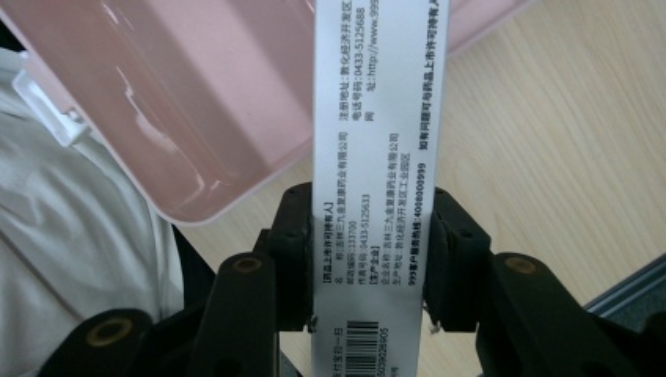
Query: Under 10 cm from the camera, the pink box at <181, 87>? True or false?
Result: false
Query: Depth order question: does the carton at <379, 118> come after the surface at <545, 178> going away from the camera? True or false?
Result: false
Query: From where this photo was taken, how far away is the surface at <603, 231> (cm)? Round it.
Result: approximately 34 cm
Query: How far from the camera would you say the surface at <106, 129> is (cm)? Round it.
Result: approximately 19 cm
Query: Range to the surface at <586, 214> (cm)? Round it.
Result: approximately 34 cm
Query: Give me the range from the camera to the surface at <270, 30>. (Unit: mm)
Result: approximately 301 mm
